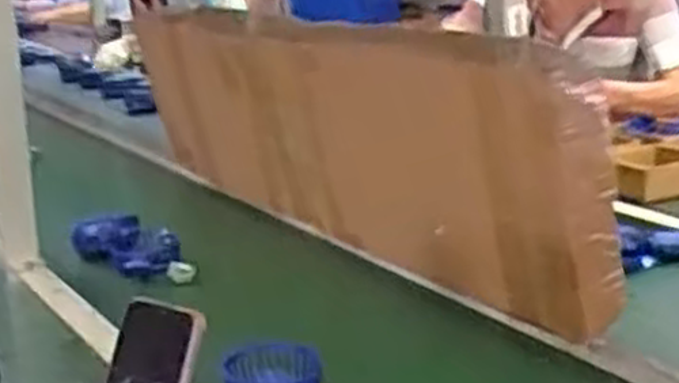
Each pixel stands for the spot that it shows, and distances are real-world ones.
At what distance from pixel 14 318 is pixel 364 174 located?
428 mm

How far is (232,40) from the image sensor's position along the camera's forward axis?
1.30 meters

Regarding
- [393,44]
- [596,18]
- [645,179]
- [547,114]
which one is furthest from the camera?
[596,18]

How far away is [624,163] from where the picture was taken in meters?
1.47

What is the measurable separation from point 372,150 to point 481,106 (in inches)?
8.67

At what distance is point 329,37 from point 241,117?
1.001ft

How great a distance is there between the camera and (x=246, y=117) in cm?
138.6

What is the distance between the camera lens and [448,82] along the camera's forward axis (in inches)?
39.35

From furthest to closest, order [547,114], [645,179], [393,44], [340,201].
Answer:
1. [645,179]
2. [340,201]
3. [393,44]
4. [547,114]

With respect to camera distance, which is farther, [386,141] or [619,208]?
[619,208]

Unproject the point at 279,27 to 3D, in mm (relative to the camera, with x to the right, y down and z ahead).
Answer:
(-72, -194, 1208)

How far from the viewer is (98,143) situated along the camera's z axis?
198.8cm

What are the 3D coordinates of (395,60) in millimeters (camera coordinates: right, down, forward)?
(57, -134, 1042)

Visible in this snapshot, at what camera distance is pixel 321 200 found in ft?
4.40

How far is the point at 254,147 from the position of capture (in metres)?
1.41

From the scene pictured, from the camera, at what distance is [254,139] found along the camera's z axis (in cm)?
139.6

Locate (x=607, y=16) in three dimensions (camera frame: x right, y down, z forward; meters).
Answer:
(0.516, -0.336, 1.966)

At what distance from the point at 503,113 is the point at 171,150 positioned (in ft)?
3.15

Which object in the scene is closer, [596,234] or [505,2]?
[596,234]

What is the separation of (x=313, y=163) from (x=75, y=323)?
15.10 inches

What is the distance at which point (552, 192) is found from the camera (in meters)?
0.93

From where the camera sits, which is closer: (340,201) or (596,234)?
(596,234)

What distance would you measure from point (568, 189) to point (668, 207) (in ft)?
1.86
